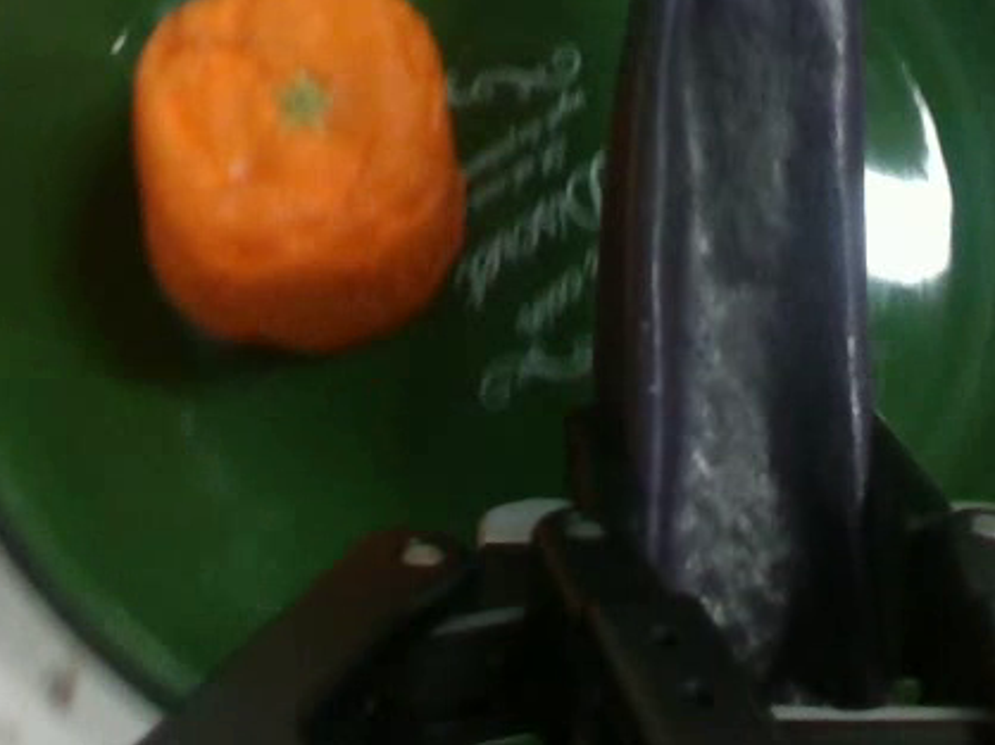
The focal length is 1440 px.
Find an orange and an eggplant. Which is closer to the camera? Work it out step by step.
Orange: at (296, 155), depth ≈ 21.8 cm
Eggplant: at (748, 203), depth ≈ 16.3 cm
Compare the depths: 16.3 < 21.8
Closer to the camera: eggplant
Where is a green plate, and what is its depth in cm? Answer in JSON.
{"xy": [82, 441], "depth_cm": 24.1}
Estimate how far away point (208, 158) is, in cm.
21.6
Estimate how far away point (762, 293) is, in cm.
16.1
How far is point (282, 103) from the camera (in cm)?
22.0
